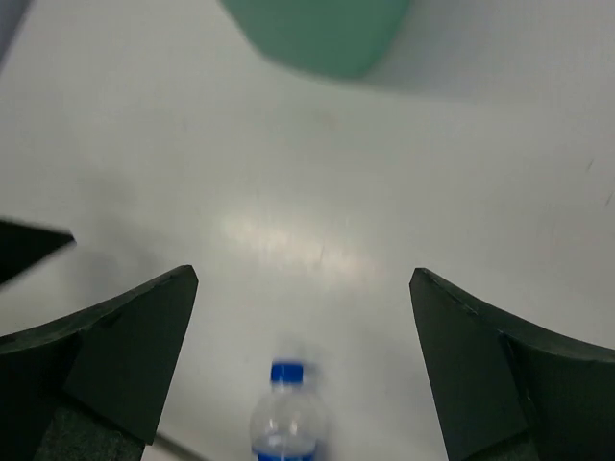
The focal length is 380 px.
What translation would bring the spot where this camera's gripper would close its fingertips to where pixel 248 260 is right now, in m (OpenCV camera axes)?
(-0.068, 0.017, 0.264)

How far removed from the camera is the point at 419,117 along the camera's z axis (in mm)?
396

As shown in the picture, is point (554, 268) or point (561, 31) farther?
point (561, 31)

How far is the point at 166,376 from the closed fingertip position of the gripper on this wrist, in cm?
5.9

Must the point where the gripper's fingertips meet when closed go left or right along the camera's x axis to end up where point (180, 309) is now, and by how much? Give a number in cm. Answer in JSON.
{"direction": "left", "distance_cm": 4.3}

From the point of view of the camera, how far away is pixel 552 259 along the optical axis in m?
0.338

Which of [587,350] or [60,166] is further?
[60,166]

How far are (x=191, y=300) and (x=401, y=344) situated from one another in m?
0.261

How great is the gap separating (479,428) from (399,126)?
35.4cm

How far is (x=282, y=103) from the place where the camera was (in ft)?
1.449

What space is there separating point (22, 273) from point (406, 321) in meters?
0.337

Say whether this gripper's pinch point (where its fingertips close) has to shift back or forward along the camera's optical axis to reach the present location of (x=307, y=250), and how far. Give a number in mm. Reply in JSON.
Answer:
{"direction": "forward", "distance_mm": 250}

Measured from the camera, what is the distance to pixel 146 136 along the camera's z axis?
19.03 inches

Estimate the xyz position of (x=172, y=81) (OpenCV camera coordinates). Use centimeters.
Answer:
(-18.8, -19.2, 49.1)

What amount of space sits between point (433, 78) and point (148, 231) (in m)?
0.371

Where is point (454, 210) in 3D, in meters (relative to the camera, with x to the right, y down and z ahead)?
(0.135, -0.017, 0.368)

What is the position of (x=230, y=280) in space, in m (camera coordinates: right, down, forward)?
(-0.094, 0.058, 0.414)

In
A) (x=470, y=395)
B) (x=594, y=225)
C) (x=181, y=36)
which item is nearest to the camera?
(x=470, y=395)

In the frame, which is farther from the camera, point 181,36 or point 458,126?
point 181,36

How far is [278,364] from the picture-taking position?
0.346m

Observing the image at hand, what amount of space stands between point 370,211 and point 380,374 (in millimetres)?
159

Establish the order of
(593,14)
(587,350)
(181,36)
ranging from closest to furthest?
1. (587,350)
2. (593,14)
3. (181,36)

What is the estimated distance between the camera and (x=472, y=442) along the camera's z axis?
90 mm

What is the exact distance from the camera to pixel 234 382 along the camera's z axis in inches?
15.34

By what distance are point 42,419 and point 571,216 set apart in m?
0.396

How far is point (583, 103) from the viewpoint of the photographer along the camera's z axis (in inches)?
14.08

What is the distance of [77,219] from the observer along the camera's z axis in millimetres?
485
